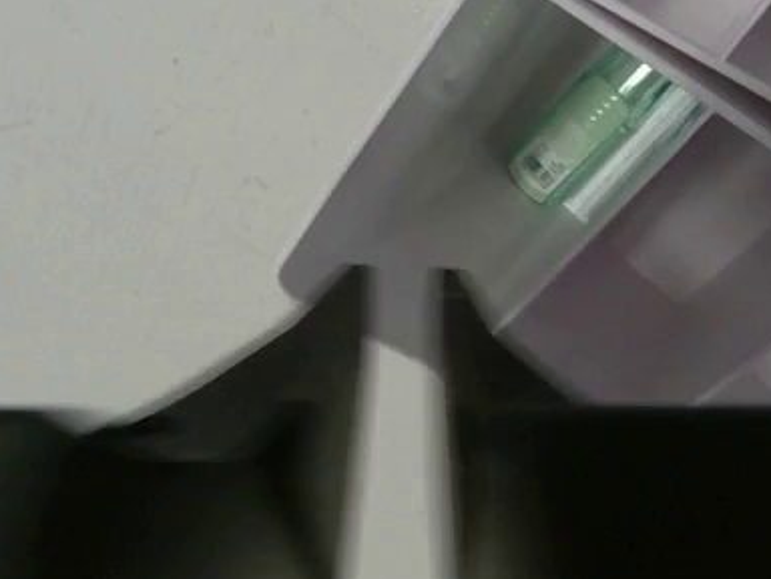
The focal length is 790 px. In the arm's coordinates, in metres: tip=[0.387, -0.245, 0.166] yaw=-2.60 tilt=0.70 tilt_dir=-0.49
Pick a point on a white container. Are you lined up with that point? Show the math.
White container: at (757, 268)
Where the gripper would land if it went straight down: (576, 138)
Offset right in the image ~ 0.062 m
Offset up in the image ~ -0.042 m
Image right, in the arm's axes = (cos(yaw), sin(yaw)) = (cos(-2.60), sin(-2.60)) = (-0.857, -0.516)
Image up, in the arm's axes = (-sin(yaw), cos(yaw)) = (0.516, -0.857)
Move = offset right * image right + offset up * image up = 0.062 * (-0.857, -0.516) + (-0.042) * (0.516, -0.857) = (-0.075, 0.004) m
New position = tip + move = (0.387, -0.245) + (-0.075, 0.004) = (0.312, -0.241) m
Length of the move = sqrt((-0.075)**2 + 0.004**2) = 0.075 m
Lined up (within 0.02 m)? 0.075 >= 0.02, so no
